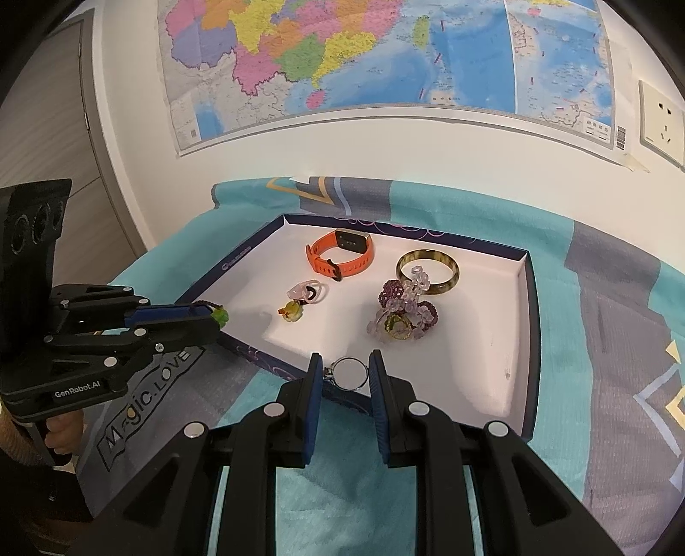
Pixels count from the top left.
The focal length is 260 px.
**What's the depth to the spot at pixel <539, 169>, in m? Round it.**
0.22m

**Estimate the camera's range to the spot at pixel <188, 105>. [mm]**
429mm

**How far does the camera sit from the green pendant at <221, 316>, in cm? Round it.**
15cm

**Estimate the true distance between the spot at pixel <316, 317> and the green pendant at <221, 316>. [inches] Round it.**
4in

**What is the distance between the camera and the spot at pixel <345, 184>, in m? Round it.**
0.37m

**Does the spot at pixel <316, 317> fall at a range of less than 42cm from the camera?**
yes

